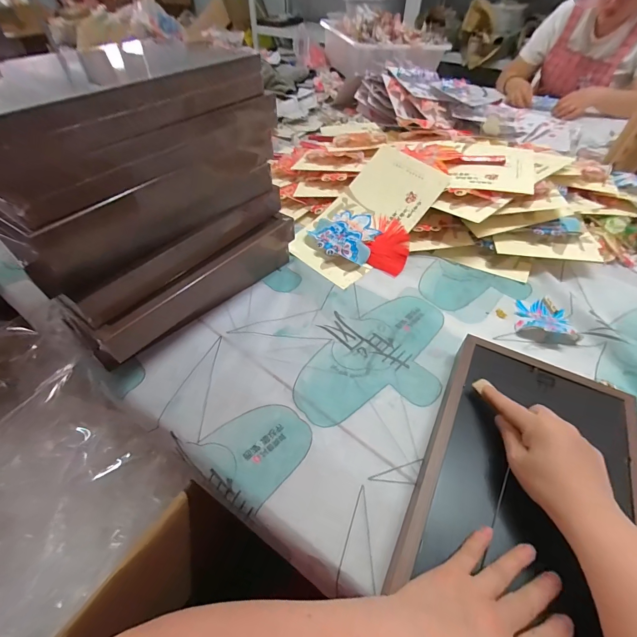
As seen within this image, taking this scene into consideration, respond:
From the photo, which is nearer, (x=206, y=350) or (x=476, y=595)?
(x=476, y=595)

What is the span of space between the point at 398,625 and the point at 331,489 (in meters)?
0.14

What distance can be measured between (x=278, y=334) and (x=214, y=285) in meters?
0.12

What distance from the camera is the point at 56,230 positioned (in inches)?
12.26

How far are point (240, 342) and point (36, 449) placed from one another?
304mm

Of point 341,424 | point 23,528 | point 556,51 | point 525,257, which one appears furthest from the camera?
point 556,51

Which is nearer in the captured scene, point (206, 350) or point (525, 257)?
point (206, 350)

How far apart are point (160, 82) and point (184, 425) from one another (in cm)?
39.4

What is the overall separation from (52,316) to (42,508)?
0.29 m

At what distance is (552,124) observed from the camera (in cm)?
109.7

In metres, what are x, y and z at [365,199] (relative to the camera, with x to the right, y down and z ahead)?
(0.101, -0.253, 0.692)

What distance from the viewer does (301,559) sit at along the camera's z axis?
33.8 cm

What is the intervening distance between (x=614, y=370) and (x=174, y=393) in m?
0.62

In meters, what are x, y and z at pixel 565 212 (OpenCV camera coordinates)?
(0.464, -0.198, 0.611)

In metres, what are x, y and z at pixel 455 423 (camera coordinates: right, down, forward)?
(0.160, 0.124, 0.383)

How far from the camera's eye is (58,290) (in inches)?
14.73

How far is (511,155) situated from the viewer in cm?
67.2

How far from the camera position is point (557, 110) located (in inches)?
49.29

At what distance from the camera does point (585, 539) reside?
0.25 metres

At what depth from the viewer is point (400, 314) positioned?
0.54 m

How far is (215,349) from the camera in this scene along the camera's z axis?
48.9cm

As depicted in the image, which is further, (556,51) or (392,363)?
(556,51)

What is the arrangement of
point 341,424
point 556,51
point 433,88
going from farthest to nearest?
point 556,51 > point 433,88 > point 341,424
